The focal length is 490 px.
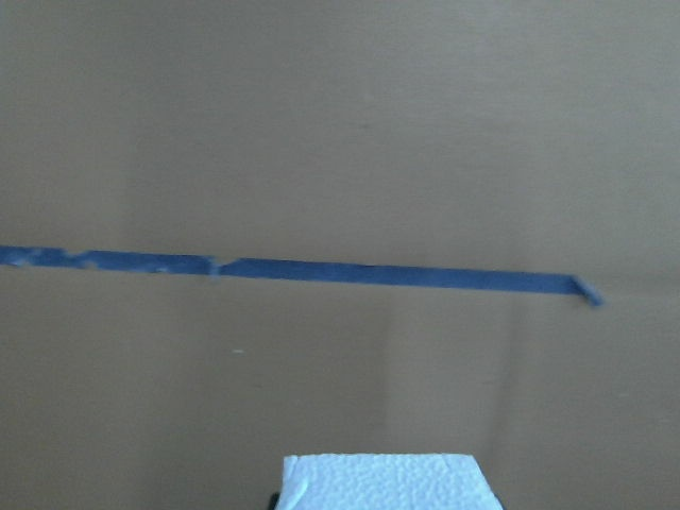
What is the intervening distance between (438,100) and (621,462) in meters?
0.20

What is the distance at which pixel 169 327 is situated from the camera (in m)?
0.25

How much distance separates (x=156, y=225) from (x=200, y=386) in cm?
8.5

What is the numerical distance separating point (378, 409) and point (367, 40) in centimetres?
18.7

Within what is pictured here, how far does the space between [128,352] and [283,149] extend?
5.17 inches

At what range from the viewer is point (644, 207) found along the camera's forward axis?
241 millimetres

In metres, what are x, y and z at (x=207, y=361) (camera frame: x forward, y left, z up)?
(0.250, 0.068, -0.055)

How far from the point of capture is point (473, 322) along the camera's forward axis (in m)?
0.24

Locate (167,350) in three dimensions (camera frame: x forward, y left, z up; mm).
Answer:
(252, 89, -50)

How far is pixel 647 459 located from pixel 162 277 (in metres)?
0.26

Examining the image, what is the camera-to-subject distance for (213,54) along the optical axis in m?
0.26

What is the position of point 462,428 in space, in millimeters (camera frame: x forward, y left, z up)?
(243, -60, -87)

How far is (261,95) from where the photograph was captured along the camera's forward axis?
0.25 metres

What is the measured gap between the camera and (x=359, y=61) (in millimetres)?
250

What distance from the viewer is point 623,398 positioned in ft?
0.78

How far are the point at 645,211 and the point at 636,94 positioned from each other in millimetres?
59

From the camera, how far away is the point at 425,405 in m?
0.24

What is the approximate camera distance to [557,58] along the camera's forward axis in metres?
0.24
